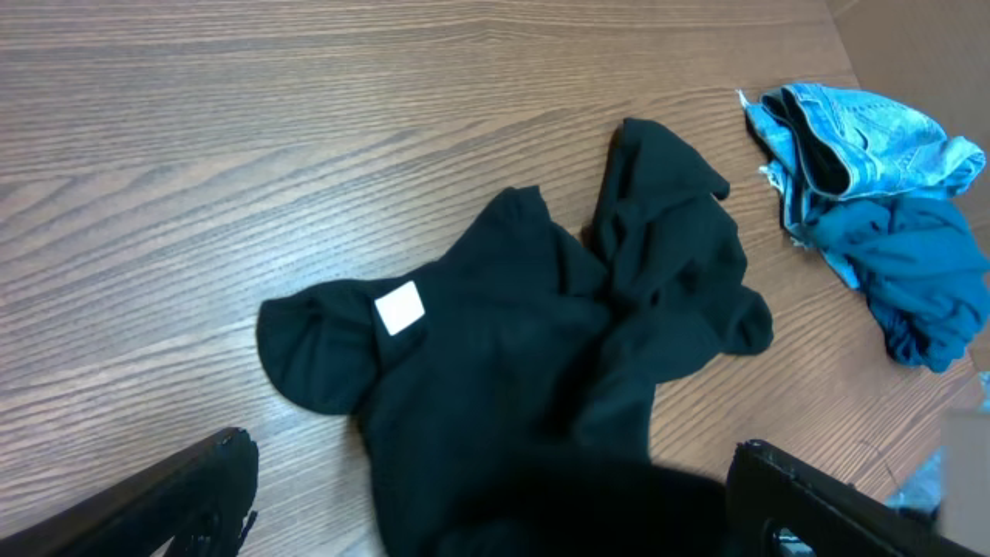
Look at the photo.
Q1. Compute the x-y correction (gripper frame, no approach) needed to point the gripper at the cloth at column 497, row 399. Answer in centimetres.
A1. right 0.1, then down 19.2

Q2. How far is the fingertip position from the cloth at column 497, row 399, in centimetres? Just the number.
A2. 31.5

